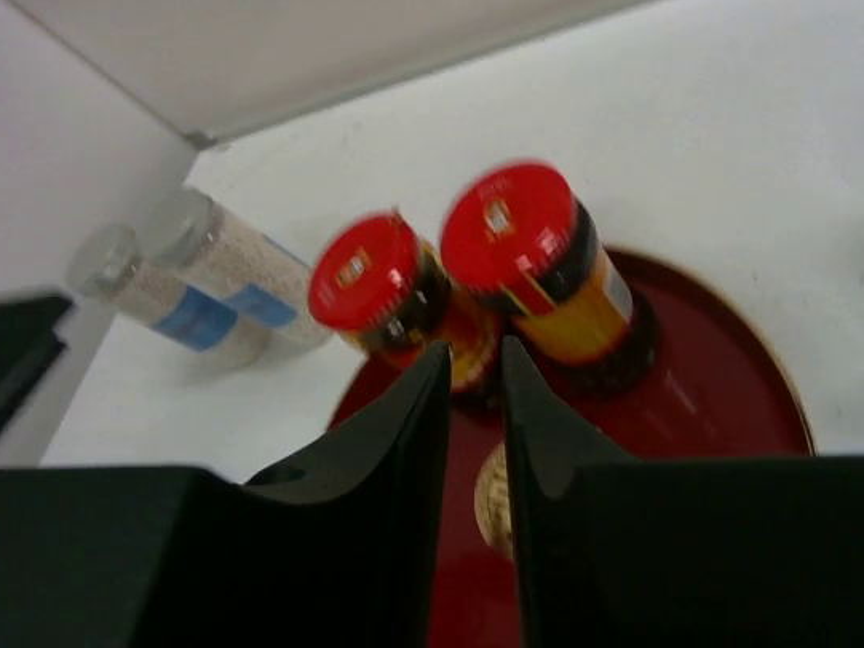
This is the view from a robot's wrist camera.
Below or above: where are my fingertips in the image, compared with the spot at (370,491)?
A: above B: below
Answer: A
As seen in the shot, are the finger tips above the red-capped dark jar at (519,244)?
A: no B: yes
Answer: A
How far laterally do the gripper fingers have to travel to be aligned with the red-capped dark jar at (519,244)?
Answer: 0.015 metres right.
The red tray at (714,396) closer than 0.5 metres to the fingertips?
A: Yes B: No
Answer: A
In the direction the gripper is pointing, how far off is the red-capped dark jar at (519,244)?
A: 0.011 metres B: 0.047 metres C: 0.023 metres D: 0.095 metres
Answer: D
